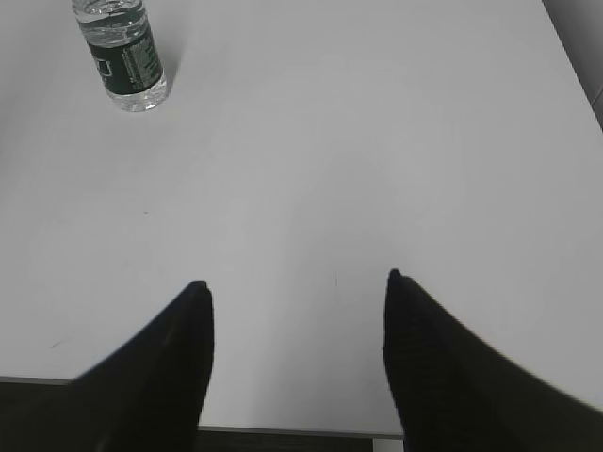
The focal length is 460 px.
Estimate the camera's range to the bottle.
38.9 cm
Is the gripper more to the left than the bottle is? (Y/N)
N
